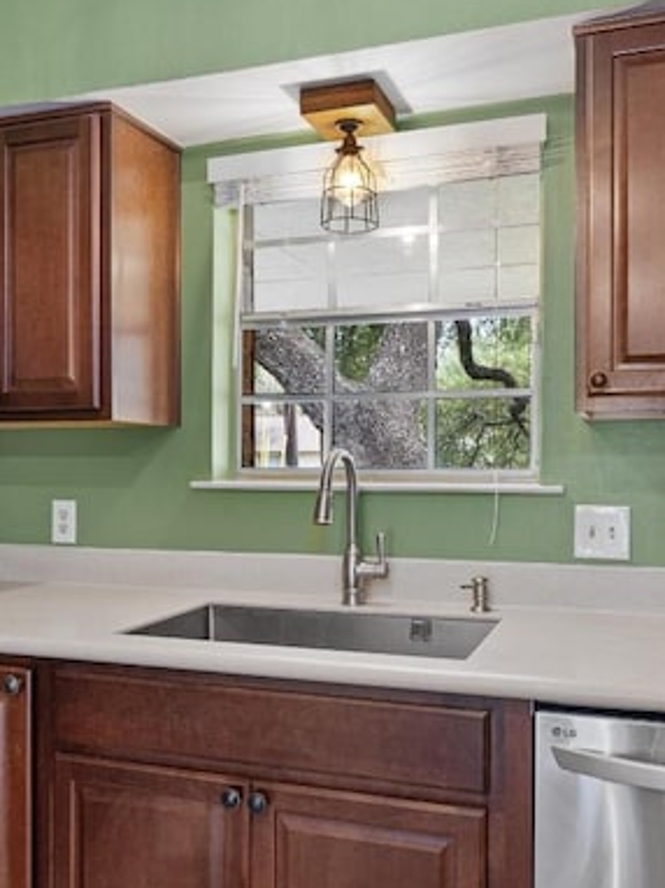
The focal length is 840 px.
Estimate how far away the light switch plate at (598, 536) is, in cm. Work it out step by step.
Endpoints: (572, 532), (630, 532)
Real size ~ 13.2 cm
Apparent size = 630 - 572 = 58 px
Depth = focal length * real size / apparent size = 840 * 13.2 / 58 = 191.2 cm
